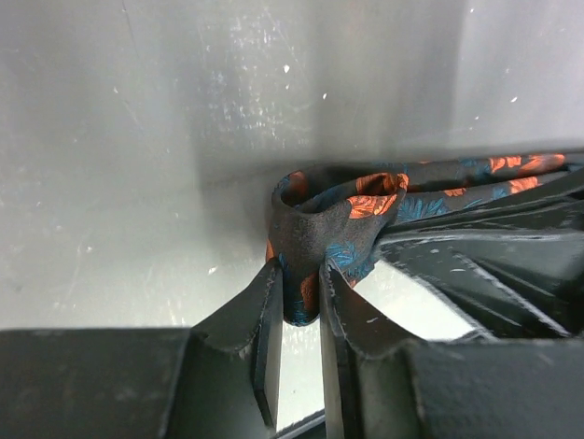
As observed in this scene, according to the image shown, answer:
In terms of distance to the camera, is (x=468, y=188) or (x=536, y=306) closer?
(x=536, y=306)

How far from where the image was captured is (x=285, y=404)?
0.236 metres

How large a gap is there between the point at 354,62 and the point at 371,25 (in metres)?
0.016

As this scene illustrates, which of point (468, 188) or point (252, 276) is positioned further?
point (468, 188)

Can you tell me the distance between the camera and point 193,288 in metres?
0.167

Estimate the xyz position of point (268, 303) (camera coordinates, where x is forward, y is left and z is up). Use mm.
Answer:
(97, 6, -22)

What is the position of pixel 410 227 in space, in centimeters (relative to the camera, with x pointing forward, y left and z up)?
(15.7, -5.2, -0.3)

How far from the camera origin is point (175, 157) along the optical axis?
0.139 m

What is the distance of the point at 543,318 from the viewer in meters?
0.137

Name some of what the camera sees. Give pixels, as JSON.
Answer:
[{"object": "tie", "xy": [324, 210]}]

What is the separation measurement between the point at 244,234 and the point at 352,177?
58 mm

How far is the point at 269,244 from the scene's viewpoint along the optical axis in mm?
141

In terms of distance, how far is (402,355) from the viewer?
0.033 metres

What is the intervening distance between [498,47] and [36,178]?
0.722 feet

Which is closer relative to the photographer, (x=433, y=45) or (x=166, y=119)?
(x=166, y=119)

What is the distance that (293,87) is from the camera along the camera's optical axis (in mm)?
148

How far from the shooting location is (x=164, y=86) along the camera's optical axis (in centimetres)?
12.7

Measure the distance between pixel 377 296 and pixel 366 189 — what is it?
9.9cm
